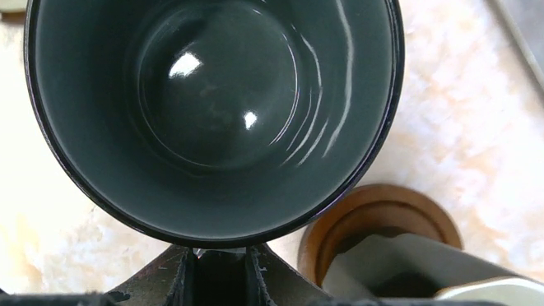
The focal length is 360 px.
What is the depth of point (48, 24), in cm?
10.7
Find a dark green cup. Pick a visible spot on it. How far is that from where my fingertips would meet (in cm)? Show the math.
Where the fingertips would meet: at (222, 227), depth ≈ 14.9 cm
Dark green cup: at (216, 83), depth ≈ 15.5 cm
Ahead = object depth - fingertip depth = 15.5 - 14.9 = 0.6 cm
Right of the fingertips ≈ -0.3 cm
Down from the fingertips ≈ -6.2 cm
Straight-line distance = √(ahead² + right² + down²) = √(0.6² + (-0.3)² + (-6.2)²) = 6.2 cm
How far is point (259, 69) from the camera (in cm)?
15.3
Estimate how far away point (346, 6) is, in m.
0.12
